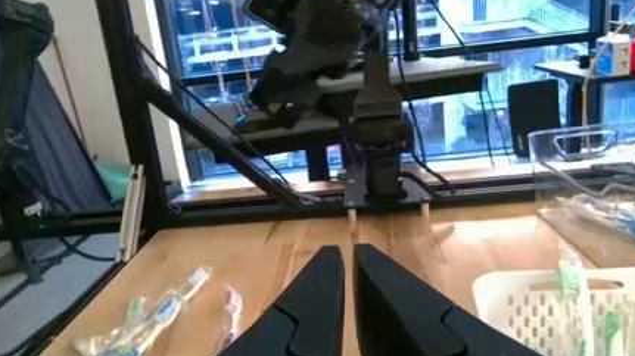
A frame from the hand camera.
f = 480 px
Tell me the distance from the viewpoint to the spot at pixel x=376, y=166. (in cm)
around 71.2 centimetres
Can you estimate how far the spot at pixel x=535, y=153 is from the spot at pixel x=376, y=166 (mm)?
around 218 millimetres
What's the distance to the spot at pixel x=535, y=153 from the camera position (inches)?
around 25.8 inches
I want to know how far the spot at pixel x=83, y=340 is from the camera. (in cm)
around 45.7 centimetres
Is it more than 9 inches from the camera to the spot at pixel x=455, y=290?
yes
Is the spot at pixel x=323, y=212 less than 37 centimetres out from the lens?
no
